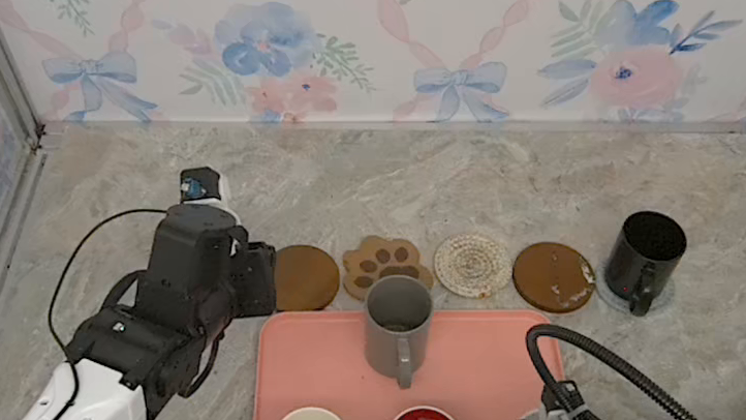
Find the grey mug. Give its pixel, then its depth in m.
(399, 308), 0.909 m
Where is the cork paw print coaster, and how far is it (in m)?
(376, 258), 1.064 m
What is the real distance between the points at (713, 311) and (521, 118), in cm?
42.6
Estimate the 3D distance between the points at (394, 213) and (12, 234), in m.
0.558
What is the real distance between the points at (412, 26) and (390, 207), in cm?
26.6
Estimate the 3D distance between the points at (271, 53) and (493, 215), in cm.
41.0
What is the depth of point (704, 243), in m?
1.095
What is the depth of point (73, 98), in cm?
123.1
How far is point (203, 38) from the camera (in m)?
1.137
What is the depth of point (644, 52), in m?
1.157
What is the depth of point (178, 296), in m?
0.603
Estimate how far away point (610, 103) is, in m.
1.242
